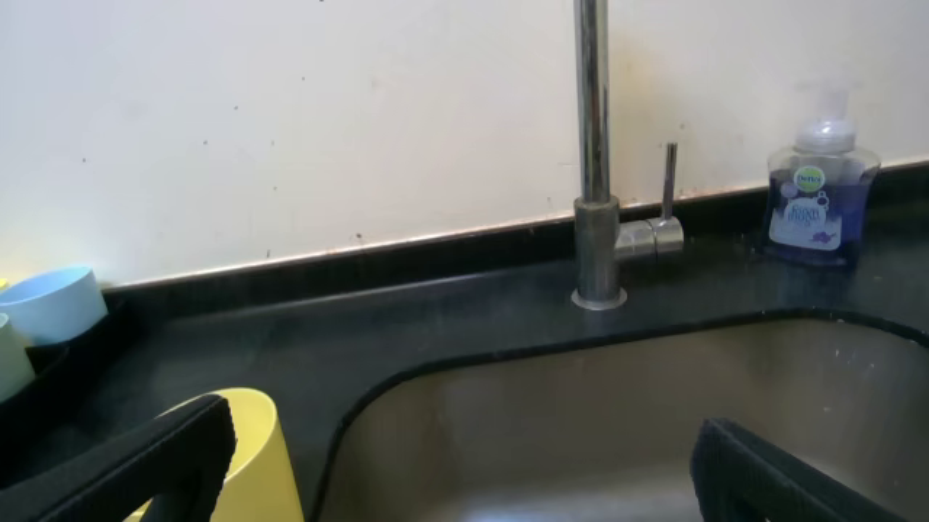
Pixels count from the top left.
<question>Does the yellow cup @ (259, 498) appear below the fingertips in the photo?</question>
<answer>yes</answer>
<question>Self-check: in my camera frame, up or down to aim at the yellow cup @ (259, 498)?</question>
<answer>down</answer>
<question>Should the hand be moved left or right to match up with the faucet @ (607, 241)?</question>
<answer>right</answer>
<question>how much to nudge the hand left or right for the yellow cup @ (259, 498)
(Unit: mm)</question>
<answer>left by 91 mm</answer>
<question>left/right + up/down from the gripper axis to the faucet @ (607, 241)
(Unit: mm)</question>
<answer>right by 117 mm; down by 97 mm</answer>
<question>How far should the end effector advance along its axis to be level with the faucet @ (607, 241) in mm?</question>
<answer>around 298 mm</answer>
